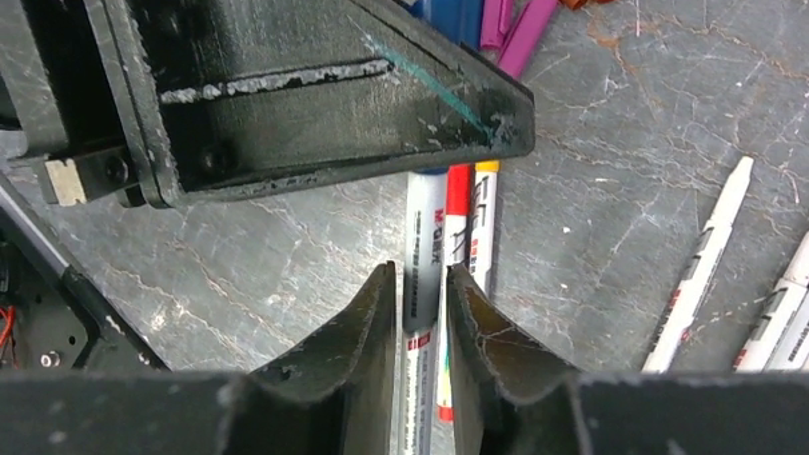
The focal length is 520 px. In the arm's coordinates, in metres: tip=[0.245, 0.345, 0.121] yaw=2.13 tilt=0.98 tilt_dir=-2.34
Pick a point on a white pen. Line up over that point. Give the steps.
White pen: at (689, 294)
Going straight down, the gripper lands at: (420, 280)
Error right in the image ≈ 0.084 m
Error up in the image ≈ -0.010 m
Image right, in the arm's axes = (cos(yaw), sin(yaw)) = (cos(2.13), sin(2.13)) = (-0.531, 0.848)
Image up, in the arm's axes = (-sin(yaw), cos(yaw)) = (-0.848, -0.531)
Move = error right × image right + error up × image up = 0.084 × (-0.531, 0.848) + (-0.010) × (-0.848, -0.531) = (-0.036, 0.077) m
Target = tip + move = (0.245, 0.345) + (-0.036, 0.077) = (0.209, 0.422) m
Length of the move = √((-0.036)² + 0.077²) = 0.085 m
Already lined up (within 0.02 m)? 0.085 ≥ 0.02, so no
